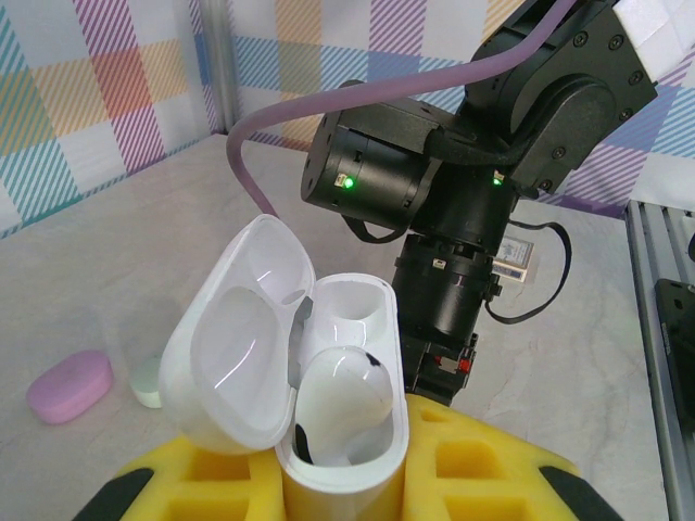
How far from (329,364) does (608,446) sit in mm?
345

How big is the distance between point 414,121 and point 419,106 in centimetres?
2.2

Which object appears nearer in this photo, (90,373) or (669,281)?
(90,373)

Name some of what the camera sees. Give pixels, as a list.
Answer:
- purple cable (327, 100)

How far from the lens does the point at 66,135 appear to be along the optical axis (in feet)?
1.94

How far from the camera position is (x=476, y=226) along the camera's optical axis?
0.786 feet

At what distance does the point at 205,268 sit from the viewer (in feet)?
1.58

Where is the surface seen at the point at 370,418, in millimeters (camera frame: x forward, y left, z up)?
(66, -5, -24)

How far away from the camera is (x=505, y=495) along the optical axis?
55 mm

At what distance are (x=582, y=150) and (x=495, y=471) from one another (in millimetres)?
188

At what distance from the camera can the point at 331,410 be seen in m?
0.07

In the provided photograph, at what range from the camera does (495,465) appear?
0.06 m

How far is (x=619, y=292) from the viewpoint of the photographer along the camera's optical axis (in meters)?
0.46

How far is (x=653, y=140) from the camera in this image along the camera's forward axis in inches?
23.28

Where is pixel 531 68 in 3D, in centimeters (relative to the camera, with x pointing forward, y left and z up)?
(19.4, -8.7, 8.9)

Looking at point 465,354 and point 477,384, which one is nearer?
point 465,354

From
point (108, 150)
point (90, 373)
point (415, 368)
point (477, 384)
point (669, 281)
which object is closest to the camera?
point (415, 368)

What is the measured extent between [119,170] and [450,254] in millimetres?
626
